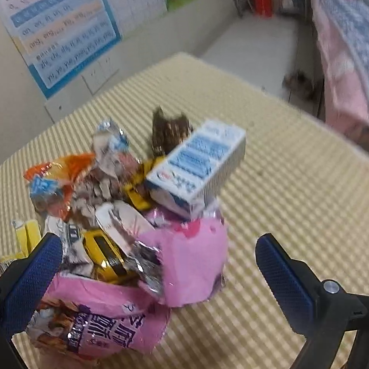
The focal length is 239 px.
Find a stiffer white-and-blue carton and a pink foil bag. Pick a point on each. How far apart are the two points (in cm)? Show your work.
Stiffer white-and-blue carton: at (198, 165), depth ≈ 22.3 cm
Pink foil bag: at (115, 328), depth ≈ 15.1 cm
Difference across the image ≈ 14.4 cm
Depth difference = 22.3 − 15.1 = 7.2 cm
Distance = √(difference across the image² + depth difference²) = √(14.4² + 7.2²) = 16.1 cm
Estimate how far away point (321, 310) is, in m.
0.053
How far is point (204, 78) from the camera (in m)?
0.387
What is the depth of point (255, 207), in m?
0.221
